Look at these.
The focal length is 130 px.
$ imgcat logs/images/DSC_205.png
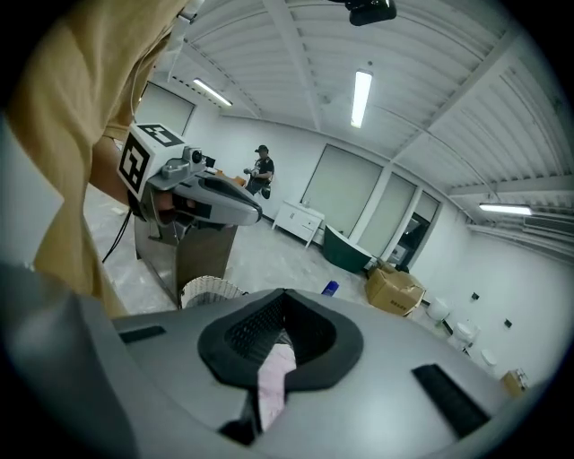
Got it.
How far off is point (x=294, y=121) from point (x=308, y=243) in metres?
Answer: 3.19
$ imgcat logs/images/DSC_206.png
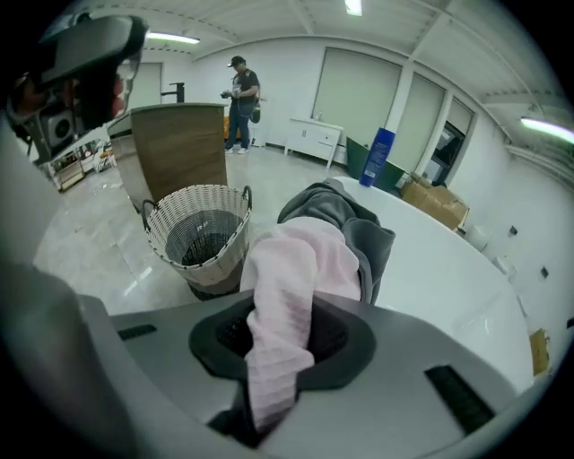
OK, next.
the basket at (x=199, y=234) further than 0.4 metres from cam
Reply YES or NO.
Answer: YES.
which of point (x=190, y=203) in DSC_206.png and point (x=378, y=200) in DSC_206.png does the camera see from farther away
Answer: point (x=190, y=203) in DSC_206.png
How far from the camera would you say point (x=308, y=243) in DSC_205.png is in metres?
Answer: 3.08
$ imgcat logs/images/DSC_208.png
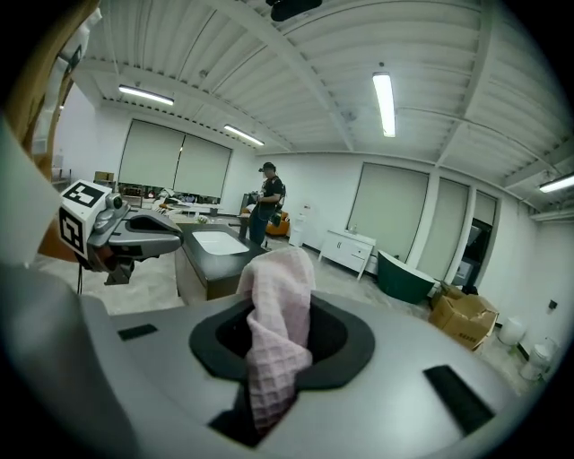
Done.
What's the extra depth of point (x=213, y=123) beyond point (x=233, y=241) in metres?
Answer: 2.17
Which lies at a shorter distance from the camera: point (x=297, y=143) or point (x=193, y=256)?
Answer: point (x=193, y=256)
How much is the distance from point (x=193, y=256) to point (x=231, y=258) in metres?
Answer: 0.20
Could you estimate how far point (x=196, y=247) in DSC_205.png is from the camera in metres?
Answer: 0.67
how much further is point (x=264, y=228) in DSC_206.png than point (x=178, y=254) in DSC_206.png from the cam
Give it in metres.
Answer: 0.49
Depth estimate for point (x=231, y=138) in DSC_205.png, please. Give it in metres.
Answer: 3.98
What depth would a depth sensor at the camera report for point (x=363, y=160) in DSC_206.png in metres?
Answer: 2.02
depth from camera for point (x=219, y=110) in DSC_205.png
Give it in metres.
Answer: 3.82
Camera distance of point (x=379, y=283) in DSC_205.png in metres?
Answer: 1.89
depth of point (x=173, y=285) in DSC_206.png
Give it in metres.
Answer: 0.57
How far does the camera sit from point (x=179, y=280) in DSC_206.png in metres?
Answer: 0.60
